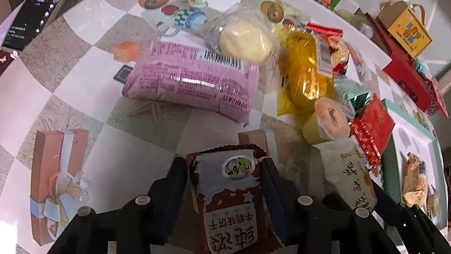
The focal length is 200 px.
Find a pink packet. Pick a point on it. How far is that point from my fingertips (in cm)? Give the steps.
Where the fingertips would meet: pixel (221, 164), depth ~ 13.1 cm
Pink packet: pixel (190, 80), depth ~ 14.3 cm
Forward = object depth - fingertip depth = 14.3 - 13.1 = 1.2 cm
Right of the fingertips ~ -2.2 cm
Down from the fingertips ~ -5.8 cm
Total distance = sqrt(forward**2 + right**2 + down**2) = sqrt(1.2**2 + (-2.2)**2 + (-5.8)**2) = 6.3 cm
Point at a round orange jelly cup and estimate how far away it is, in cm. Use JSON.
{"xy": [330, 113], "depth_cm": 16.1}
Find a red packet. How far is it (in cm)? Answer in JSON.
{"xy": [372, 129], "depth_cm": 18.1}
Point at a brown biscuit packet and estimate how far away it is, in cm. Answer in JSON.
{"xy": [232, 207], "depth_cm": 10.9}
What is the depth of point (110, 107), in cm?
14.8
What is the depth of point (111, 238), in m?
0.063
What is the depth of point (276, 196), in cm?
8.5
